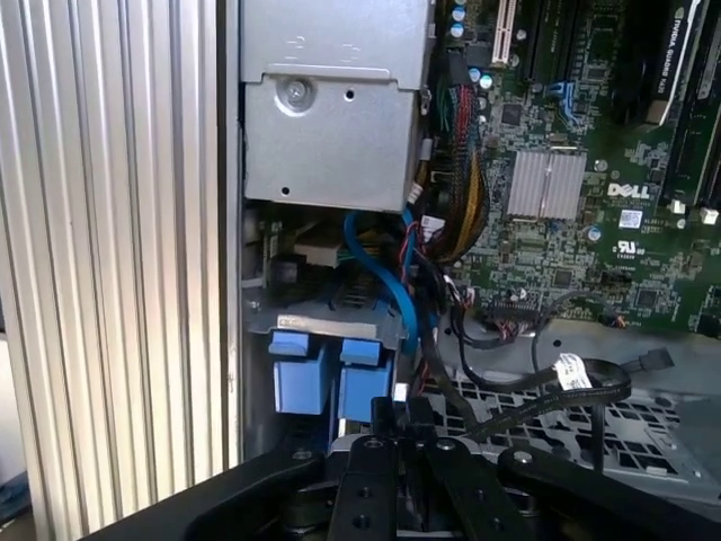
<question>Depth to pixel (180,292), please.
A. 0.376m
B. 0.211m</question>
<answer>A.</answer>
<question>Depth to pixel (376,204), please.
A. 0.442m
B. 0.272m
C. 0.168m</question>
<answer>C.</answer>
<question>Depth to pixel (299,55), please.
A. 0.073m
B. 0.034m
C. 0.157m</question>
<answer>C.</answer>
<question>Depth to pixel (638,70), please.
A. 0.483m
B. 0.106m
C. 0.226m</question>
<answer>C.</answer>
